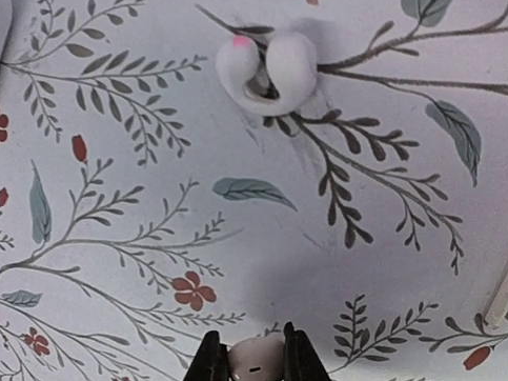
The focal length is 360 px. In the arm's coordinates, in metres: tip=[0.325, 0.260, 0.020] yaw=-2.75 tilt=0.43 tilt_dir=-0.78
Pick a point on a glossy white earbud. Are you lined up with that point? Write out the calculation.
Glossy white earbud: pixel (256, 358)
Spot straight below the gripper: (263, 323)
Gap right in the picture: about 0.002 m
Gap up in the picture: about 0.006 m (as if seen from straight overhead; perspective puts the point's pixel below the landing spot)
Picture right, in the arm's axes = (cos(yaw), sin(yaw)) = (cos(-2.75), sin(-2.75)) = (-0.924, -0.382)
Picture up, in the arm's axes = (-sin(yaw), cos(yaw)) = (0.382, -0.924)
Move = gap right * picture right + gap up * picture up = 0.002 * (-0.924, -0.382) + 0.006 * (0.382, -0.924) = (0.000, -0.006) m
Goal = tip + move = (0.325, 0.260) + (0.000, -0.006) = (0.325, 0.254) m
Length of the move = sqrt(0.000^2 + (-0.006)^2) = 0.006 m
Lined up (within 0.02 m)? 0.006 < 0.02, so yes
